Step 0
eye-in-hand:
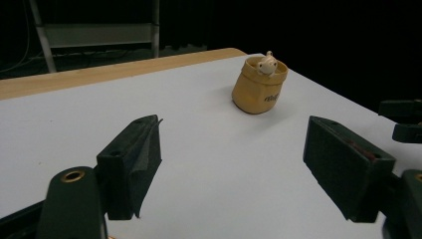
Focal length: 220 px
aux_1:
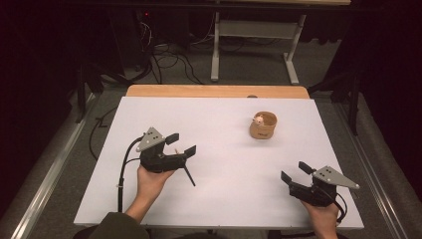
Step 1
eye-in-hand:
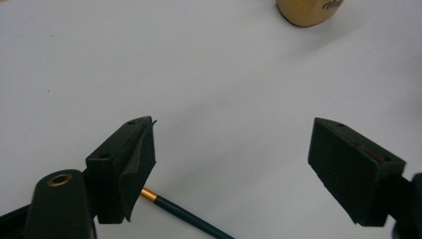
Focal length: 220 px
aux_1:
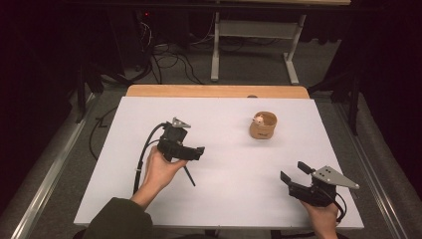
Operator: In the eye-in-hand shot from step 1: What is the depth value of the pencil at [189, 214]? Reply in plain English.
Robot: Roughly 175 millimetres.
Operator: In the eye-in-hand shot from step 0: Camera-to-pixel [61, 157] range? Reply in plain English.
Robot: Maybe 244 millimetres.
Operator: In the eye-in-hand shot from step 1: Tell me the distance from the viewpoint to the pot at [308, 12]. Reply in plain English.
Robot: Approximately 258 millimetres.
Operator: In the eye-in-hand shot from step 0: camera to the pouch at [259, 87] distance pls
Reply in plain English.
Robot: It's about 345 millimetres away.
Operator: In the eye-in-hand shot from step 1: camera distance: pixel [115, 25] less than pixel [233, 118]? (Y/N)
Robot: N
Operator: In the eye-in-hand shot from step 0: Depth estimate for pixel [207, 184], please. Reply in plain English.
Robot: The camera is 250 millimetres from pixel [207, 184].
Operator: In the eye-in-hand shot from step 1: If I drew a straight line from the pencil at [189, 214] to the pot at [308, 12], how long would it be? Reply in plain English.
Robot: About 260 millimetres.
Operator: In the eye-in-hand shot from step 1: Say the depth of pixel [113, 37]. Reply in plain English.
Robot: Maybe 247 millimetres.
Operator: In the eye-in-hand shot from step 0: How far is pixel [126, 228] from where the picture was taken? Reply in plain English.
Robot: Its depth is about 197 millimetres.
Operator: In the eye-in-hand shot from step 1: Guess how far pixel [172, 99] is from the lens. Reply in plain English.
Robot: It's roughly 221 millimetres from the lens.
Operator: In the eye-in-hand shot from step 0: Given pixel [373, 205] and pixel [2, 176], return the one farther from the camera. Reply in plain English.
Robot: I think pixel [2, 176].
